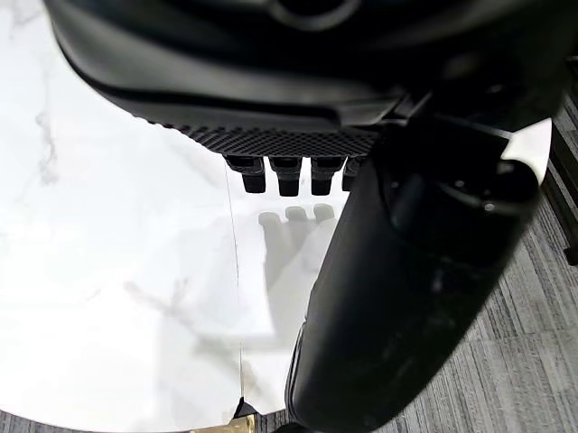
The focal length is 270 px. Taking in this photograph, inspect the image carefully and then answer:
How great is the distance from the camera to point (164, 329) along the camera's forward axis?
211 millimetres

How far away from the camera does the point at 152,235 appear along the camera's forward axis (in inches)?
9.35

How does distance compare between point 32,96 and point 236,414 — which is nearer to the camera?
point 236,414

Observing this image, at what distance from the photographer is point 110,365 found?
0.202m

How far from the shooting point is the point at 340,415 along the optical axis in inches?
3.05

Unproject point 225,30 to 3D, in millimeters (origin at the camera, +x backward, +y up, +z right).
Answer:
(-41, 30, -12)

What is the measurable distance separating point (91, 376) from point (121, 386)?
2.4 cm

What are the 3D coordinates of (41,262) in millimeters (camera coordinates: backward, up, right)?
(-227, -30, -220)

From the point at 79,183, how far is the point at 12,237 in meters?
0.070

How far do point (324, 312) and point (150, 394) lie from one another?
0.655 ft

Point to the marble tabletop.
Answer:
[109, 271]

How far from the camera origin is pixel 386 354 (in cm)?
6.2

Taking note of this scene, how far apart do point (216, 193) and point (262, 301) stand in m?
0.108

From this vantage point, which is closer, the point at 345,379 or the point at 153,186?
the point at 345,379

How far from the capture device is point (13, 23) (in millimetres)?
331

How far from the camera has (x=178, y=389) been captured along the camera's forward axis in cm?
19.8

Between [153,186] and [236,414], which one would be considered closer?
[236,414]

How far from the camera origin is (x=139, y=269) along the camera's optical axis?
22.7 cm
